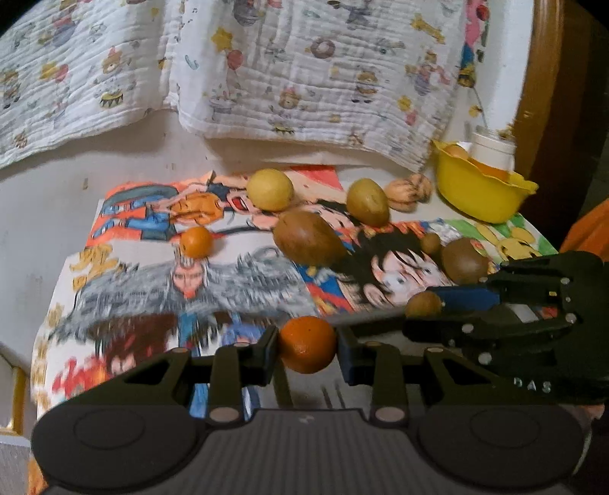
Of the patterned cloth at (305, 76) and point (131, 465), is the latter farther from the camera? no
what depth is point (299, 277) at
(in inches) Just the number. 10.8
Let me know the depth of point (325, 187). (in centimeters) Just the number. 44.6
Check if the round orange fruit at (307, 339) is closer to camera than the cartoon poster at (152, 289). yes
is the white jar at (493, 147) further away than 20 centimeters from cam yes
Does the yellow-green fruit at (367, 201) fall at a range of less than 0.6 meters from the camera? yes
